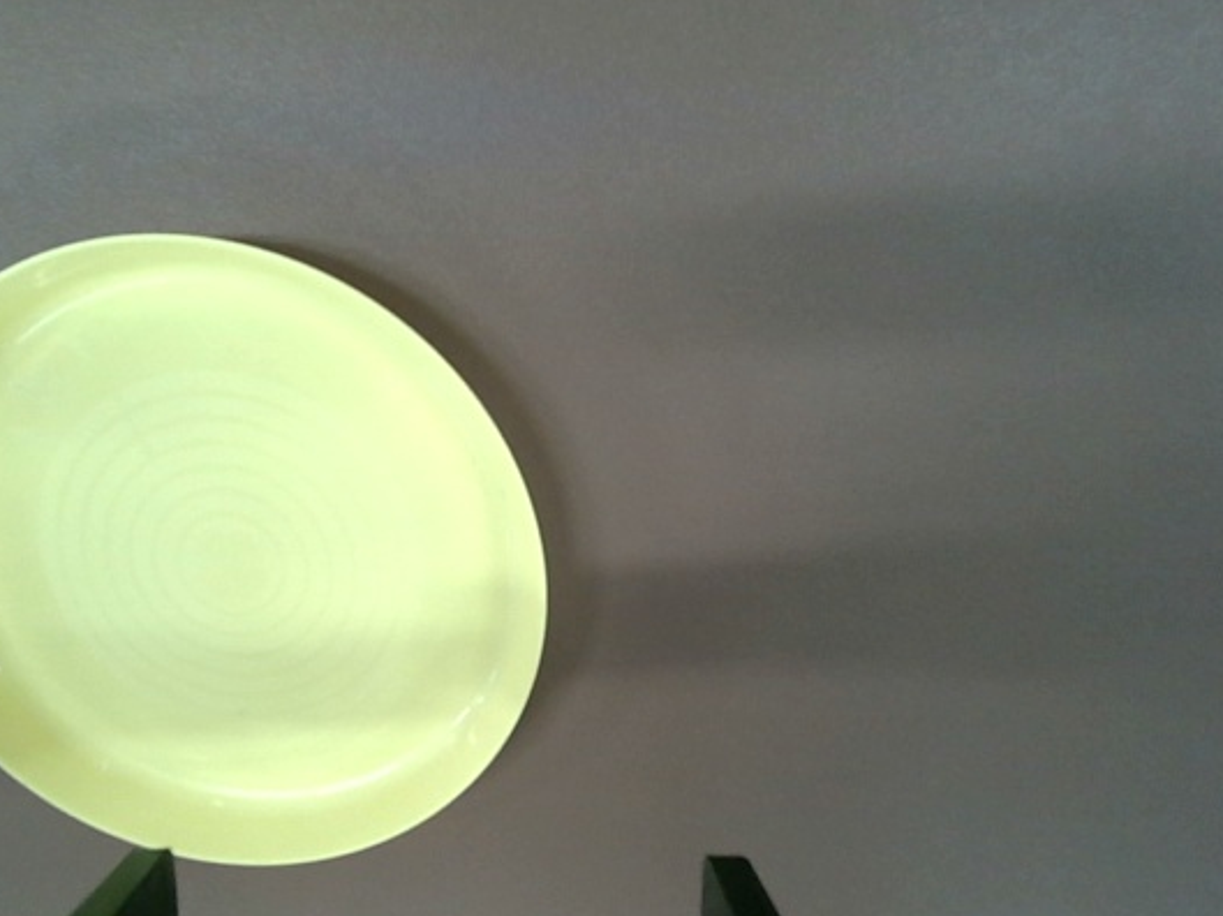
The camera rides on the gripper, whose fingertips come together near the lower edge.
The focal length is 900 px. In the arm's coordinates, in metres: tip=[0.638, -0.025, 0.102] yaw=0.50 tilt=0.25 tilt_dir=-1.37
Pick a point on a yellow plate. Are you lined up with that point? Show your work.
Yellow plate: at (206, 542)
Spot straight below the gripper: (490, 645)
Offset right in the image: about -0.079 m
Offset up in the image: about 0.028 m
Image right, in the arm's axes = (cos(yaw), sin(yaw)) = (cos(0.50), sin(0.50)) = (0.878, 0.479)
Image up, in the arm's axes = (-sin(yaw), cos(yaw)) = (-0.479, 0.878)
Move = offset right * image right + offset up * image up = -0.079 * (0.878, 0.479) + 0.028 * (-0.479, 0.878) = (-0.083, -0.013) m
Target = tip + move = (0.638, -0.025) + (-0.083, -0.013) = (0.555, -0.038) m
Length of the move = sqrt((-0.083)^2 + (-0.013)^2) = 0.084 m
Lined up (within 0.02 m)? 0.084 >= 0.02, so no
